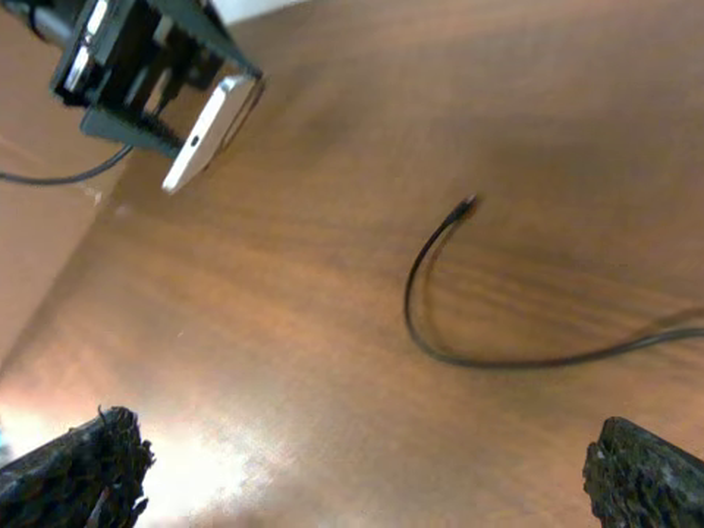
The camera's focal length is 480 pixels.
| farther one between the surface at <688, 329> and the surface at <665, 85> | the surface at <665, 85> |
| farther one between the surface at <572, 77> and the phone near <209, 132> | the surface at <572, 77> |
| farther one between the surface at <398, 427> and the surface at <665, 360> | the surface at <398, 427> |
